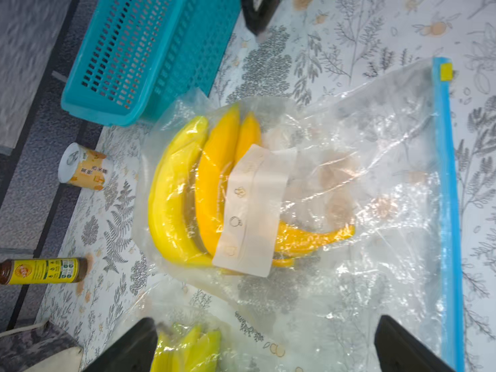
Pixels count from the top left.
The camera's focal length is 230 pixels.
In the wrist camera view, aligning the jaws with the yellow slider @ (446, 72) takes a move of 15.9 cm right and 9.2 cm up.
Measured against the claw, the white label @ (251, 212) lies left.
